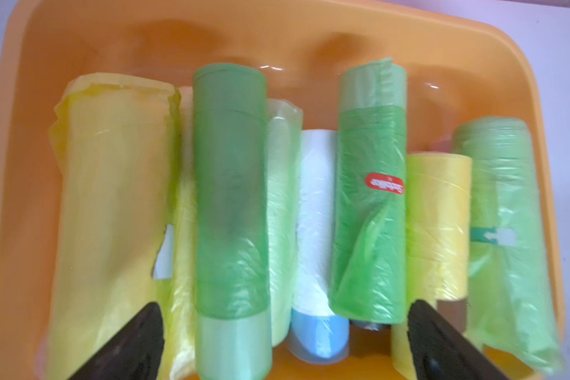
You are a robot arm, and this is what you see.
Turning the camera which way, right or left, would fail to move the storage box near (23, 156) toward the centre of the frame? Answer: right
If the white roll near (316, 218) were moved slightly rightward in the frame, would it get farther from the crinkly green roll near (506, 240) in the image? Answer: no
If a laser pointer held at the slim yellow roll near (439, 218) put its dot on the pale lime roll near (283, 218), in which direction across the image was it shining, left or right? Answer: left
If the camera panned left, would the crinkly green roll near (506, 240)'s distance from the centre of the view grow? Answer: yes
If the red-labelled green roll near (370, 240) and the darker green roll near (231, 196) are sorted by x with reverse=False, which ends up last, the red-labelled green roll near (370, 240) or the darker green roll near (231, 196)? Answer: the red-labelled green roll
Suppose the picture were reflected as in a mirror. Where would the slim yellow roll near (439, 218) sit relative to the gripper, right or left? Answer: left
